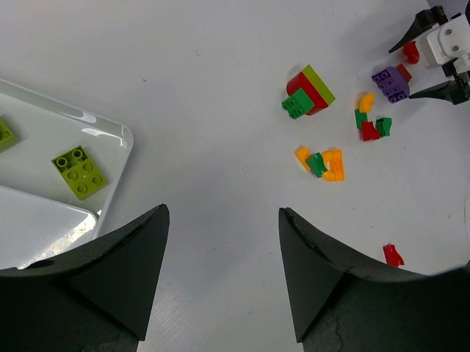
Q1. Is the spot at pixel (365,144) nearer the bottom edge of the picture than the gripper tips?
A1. No.

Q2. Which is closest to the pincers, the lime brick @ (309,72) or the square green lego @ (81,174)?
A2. The square green lego.

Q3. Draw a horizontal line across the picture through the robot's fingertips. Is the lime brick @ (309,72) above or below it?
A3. Above.

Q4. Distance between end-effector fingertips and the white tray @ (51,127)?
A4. ~25 centimeters.

